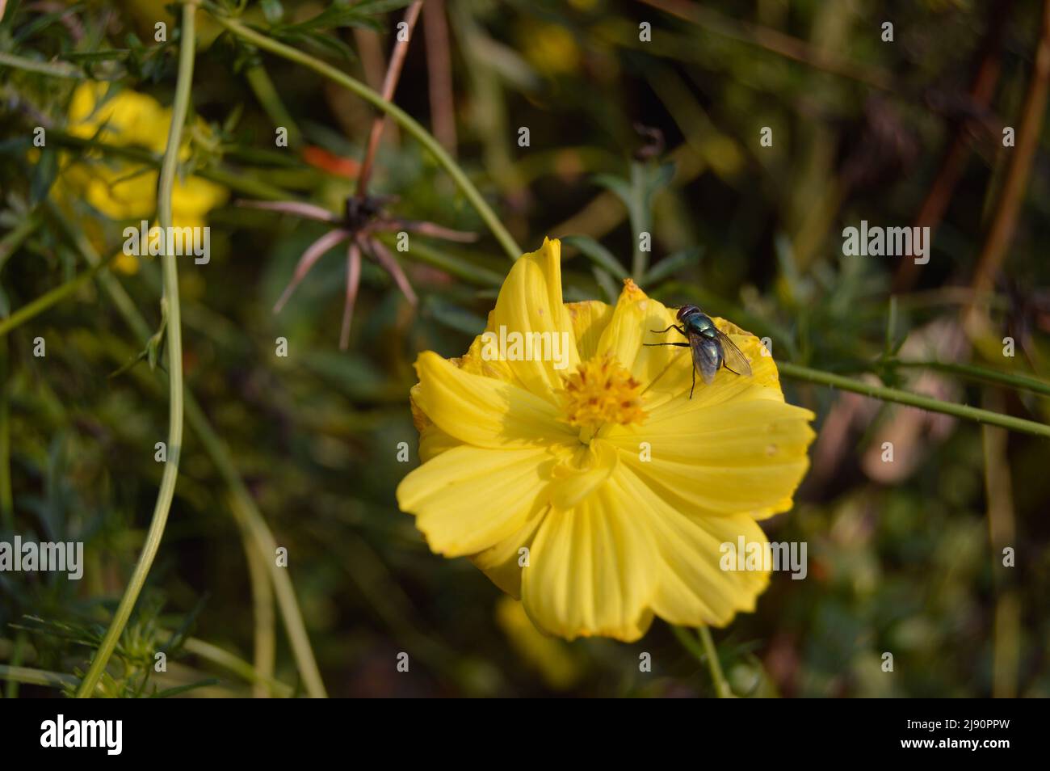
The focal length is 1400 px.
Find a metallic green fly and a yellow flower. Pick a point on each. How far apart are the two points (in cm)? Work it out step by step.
Metallic green fly: pixel (706, 346), depth ~ 16.4 cm
Yellow flower: pixel (602, 461), depth ~ 16.4 cm
Difference in the image plane ~ 1.8 cm
Depth difference = 16.4 - 16.4 = 0.0 cm
Distance = sqrt(difference in the image plane**2 + depth difference**2) = sqrt(1.8**2 + 0.0**2) = 1.8 cm
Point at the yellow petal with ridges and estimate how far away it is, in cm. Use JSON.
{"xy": [721, 456], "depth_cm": 15.8}
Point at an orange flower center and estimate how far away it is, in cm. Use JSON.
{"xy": [601, 396], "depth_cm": 16.3}
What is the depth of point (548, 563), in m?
0.15
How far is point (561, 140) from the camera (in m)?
0.29
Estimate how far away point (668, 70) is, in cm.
28.4
